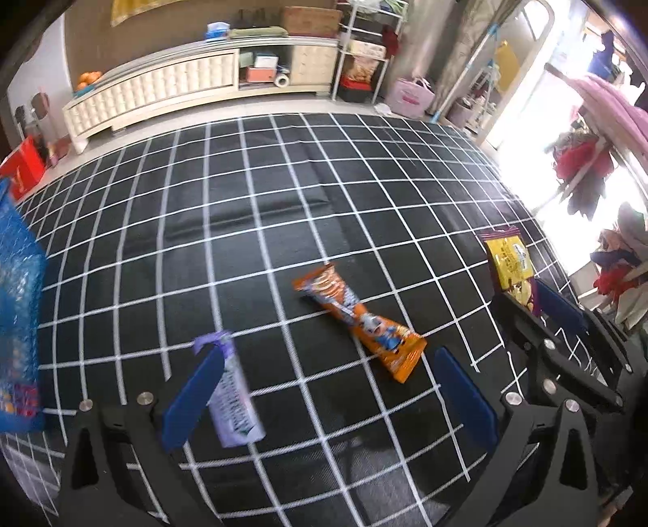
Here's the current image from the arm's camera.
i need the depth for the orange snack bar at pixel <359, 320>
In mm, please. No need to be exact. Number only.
192
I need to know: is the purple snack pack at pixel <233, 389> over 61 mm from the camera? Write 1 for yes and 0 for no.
1
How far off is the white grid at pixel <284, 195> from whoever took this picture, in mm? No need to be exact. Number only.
268
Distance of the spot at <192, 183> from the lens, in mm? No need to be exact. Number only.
255
